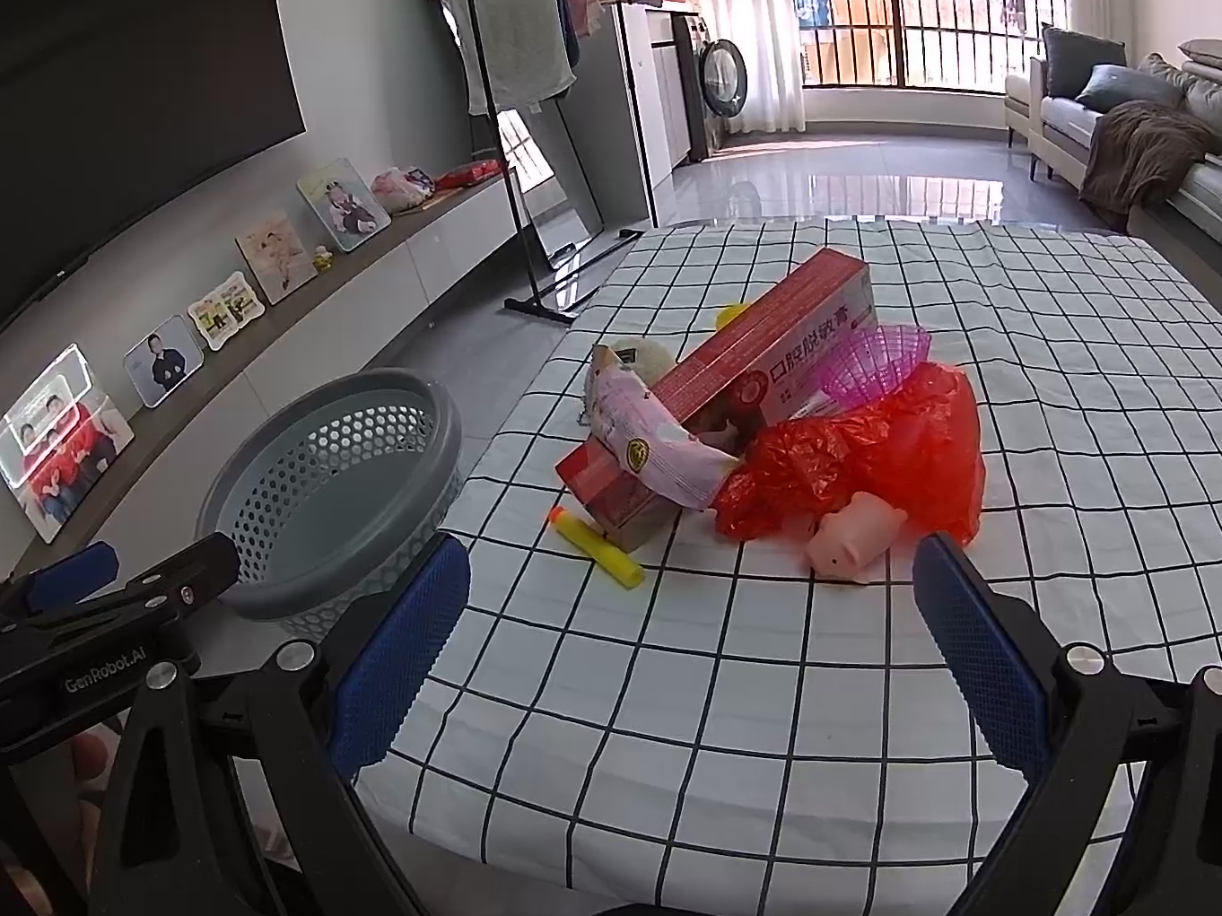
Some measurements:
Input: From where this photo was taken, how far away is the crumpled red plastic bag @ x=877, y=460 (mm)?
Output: 252 mm
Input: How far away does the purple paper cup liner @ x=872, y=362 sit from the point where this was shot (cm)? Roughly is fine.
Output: 30 cm
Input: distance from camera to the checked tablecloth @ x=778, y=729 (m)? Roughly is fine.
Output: 0.20 m
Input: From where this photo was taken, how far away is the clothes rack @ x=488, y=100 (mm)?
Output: 1173 mm
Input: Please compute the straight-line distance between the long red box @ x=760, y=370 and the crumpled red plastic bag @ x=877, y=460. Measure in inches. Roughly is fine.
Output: 3 in
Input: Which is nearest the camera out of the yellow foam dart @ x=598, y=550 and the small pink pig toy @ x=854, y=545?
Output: the small pink pig toy
